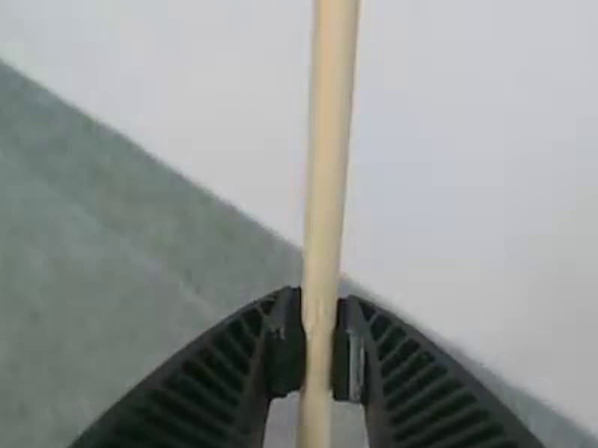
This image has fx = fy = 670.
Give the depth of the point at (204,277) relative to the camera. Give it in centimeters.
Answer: 51.4cm
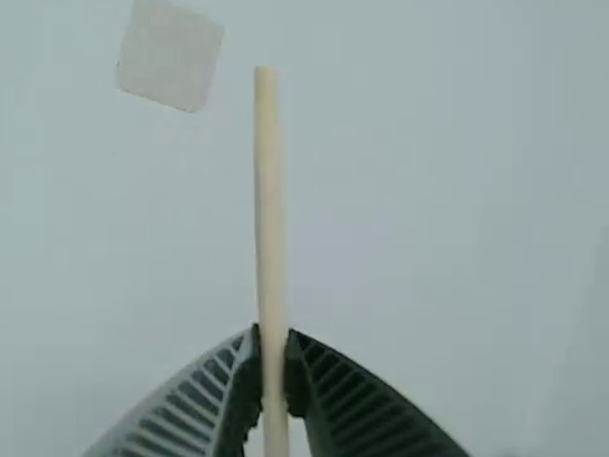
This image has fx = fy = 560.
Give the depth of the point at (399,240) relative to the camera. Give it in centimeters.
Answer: 47.8cm
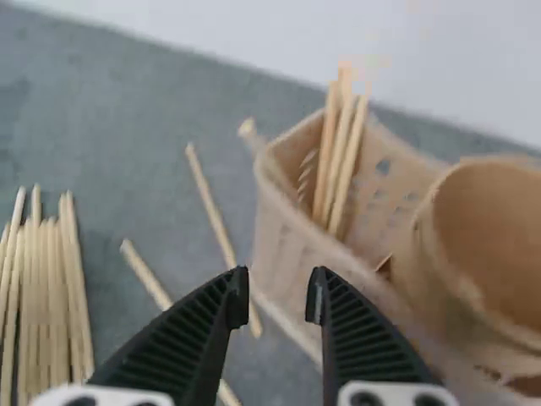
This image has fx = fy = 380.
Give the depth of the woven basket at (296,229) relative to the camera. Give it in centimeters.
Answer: 17.5cm
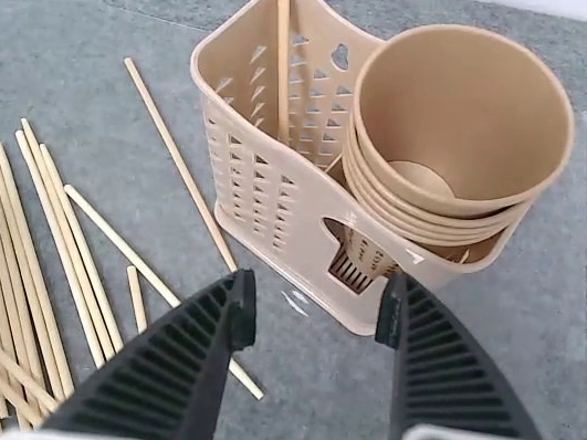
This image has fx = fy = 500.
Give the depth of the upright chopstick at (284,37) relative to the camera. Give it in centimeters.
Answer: 24.6cm
